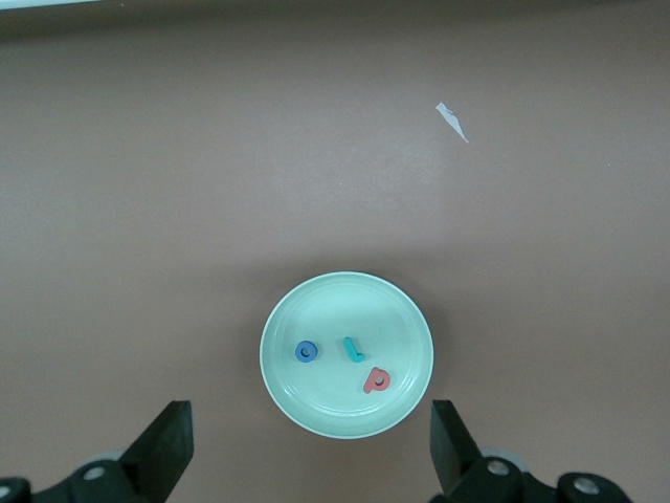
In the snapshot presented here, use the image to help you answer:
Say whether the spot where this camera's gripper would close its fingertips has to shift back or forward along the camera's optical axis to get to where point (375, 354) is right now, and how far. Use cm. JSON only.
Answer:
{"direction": "forward", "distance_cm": 31.7}

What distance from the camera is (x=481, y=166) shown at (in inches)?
17.99

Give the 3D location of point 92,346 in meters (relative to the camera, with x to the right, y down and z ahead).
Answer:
(-0.303, 0.111, 0.497)

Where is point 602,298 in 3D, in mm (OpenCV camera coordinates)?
(307, 49, 468)

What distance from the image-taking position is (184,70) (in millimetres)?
456

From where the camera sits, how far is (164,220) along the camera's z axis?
476mm

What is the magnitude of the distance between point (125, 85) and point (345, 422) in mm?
469

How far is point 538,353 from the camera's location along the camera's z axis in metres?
0.478

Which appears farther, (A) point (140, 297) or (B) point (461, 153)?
(A) point (140, 297)

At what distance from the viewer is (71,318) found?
0.494 metres

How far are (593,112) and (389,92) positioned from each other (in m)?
0.226

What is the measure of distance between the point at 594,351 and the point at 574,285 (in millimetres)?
84

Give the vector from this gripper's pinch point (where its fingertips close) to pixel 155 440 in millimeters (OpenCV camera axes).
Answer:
(-44, -7, -44)

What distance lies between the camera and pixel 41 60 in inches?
18.15

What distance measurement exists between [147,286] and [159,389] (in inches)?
5.10

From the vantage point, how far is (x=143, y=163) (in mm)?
469

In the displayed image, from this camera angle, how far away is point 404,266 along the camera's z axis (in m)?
0.473

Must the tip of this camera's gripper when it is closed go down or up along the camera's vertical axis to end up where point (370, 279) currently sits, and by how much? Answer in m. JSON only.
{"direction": "up", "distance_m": 0.036}

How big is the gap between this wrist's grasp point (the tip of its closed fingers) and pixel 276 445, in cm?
38.7

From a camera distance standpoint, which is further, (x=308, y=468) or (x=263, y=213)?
(x=308, y=468)

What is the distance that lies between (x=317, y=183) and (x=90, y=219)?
27.4cm

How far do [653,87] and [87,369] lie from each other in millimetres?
736

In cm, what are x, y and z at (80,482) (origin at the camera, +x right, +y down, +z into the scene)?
(-6.4, 5.6, 10.0)

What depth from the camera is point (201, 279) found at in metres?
0.483

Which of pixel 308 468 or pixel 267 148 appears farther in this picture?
pixel 308 468
